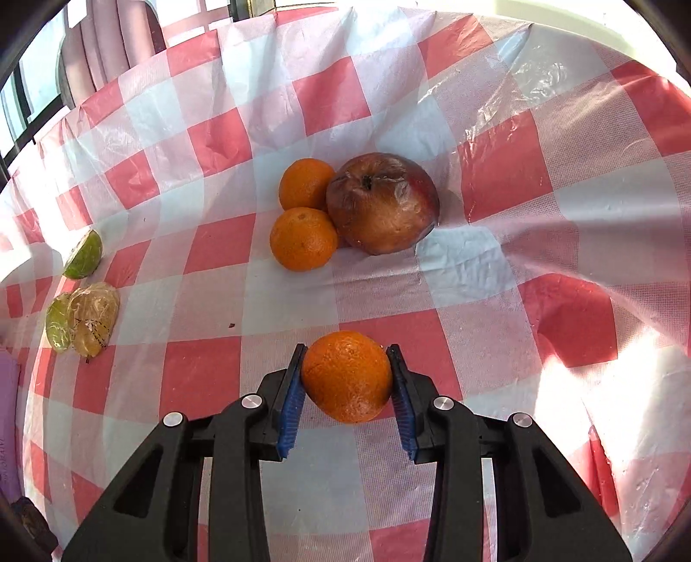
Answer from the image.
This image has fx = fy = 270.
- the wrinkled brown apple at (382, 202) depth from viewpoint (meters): 0.13
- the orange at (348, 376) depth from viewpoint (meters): 0.09
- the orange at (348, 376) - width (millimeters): 37
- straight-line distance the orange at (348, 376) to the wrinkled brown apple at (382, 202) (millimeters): 87
